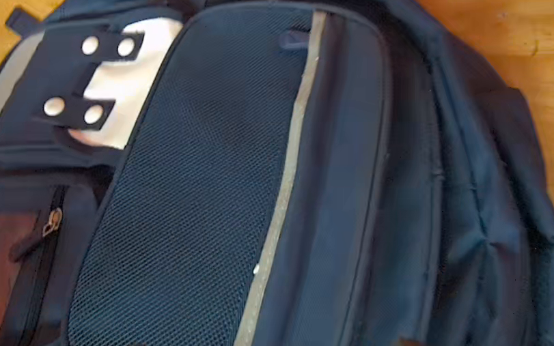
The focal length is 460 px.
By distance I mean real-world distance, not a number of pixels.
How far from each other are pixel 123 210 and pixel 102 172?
61 millimetres

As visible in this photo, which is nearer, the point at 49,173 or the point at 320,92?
the point at 320,92

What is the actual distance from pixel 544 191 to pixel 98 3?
1.214 feet

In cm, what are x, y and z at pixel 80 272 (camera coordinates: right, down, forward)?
(-11.3, 5.1, 27.3)

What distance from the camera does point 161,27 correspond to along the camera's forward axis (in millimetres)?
351

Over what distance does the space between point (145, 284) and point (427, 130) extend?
176 millimetres

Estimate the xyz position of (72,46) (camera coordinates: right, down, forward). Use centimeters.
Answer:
(-17.4, -10.3, 37.7)

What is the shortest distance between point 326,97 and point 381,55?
41 millimetres

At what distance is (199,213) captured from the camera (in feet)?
0.882

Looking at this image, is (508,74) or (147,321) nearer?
(147,321)

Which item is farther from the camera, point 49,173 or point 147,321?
point 49,173

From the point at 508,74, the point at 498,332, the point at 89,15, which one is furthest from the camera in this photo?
the point at 89,15

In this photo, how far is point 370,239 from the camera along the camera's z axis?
0.240 m

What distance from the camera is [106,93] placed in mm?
345

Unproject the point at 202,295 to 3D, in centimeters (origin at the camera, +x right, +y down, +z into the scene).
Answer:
(-4.0, 5.8, 25.3)

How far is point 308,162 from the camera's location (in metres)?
0.260

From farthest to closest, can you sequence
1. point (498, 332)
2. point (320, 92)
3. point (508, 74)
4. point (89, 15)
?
point (89, 15) > point (508, 74) > point (320, 92) > point (498, 332)

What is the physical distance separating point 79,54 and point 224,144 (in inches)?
6.92

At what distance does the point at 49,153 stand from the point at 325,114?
21.0cm

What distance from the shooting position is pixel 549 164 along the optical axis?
0.315m

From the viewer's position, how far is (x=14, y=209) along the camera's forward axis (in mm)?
337

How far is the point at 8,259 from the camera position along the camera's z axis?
12.74 inches

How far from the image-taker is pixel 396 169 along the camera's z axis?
25.9 centimetres
